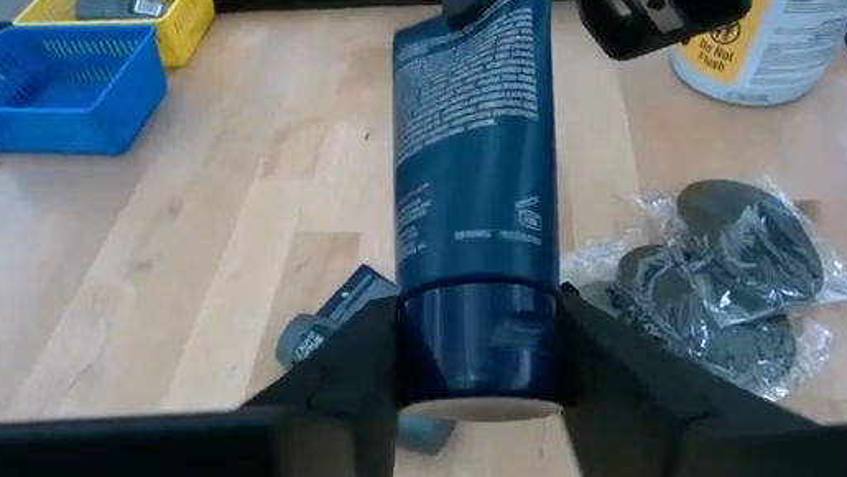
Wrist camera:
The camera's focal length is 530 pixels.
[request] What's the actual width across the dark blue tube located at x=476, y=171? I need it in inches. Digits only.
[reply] 1.2
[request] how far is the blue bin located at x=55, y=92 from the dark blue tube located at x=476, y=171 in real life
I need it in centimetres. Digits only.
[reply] 54.4
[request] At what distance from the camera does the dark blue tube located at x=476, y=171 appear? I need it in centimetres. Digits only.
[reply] 10.0
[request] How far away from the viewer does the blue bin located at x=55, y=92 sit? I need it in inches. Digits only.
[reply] 19.5
